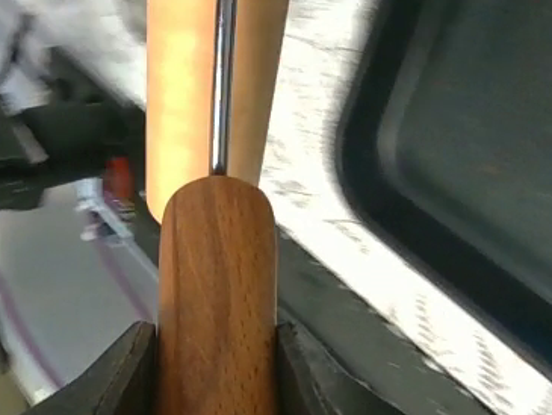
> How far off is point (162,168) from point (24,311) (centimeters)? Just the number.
70.0
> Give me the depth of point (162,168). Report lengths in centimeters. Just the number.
21.3
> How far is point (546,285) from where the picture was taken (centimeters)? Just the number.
28.3
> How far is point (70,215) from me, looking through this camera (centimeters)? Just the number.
63.5
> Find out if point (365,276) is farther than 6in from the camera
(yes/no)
Yes
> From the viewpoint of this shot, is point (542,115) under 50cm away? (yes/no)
Yes
